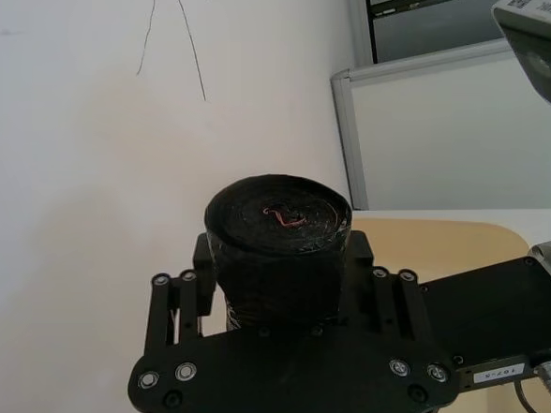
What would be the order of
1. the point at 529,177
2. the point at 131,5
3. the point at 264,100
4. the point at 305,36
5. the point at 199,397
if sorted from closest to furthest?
the point at 199,397
the point at 131,5
the point at 264,100
the point at 305,36
the point at 529,177

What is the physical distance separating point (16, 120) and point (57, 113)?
0.075 ft

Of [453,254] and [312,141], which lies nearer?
[453,254]

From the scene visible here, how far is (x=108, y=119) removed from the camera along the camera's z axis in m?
0.233

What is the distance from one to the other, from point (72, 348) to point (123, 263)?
57 mm

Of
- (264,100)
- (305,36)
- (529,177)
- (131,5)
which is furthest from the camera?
(529,177)

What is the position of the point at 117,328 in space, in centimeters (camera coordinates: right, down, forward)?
(-10.2, 7.9, 23.8)

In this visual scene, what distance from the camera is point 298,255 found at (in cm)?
12.7

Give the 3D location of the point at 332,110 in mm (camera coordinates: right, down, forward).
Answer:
(109, -186, 707)

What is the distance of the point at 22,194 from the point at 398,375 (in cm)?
19.0

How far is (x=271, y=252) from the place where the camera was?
0.421 ft

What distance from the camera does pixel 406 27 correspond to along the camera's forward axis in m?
0.806

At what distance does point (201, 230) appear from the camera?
1.052 ft

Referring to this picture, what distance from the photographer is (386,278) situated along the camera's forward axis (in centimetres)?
15.6

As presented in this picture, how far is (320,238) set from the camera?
5.28 inches

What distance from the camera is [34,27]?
189 mm

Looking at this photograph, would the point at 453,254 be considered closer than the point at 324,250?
No

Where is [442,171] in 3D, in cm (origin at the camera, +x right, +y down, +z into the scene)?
(33.9, -7.0, 74.8)

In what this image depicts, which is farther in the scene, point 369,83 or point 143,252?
point 369,83

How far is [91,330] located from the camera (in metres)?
0.221

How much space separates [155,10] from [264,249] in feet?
0.753

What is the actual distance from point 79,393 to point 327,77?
62.0 centimetres

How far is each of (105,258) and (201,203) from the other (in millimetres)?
107
